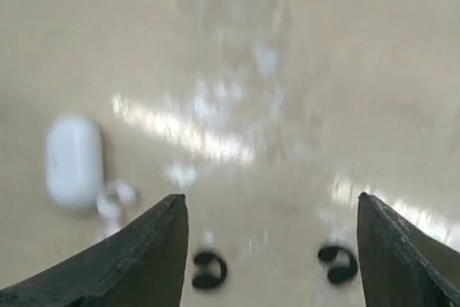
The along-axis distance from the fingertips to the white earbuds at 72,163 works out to 12 cm.
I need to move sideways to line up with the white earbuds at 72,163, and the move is 14 cm left.
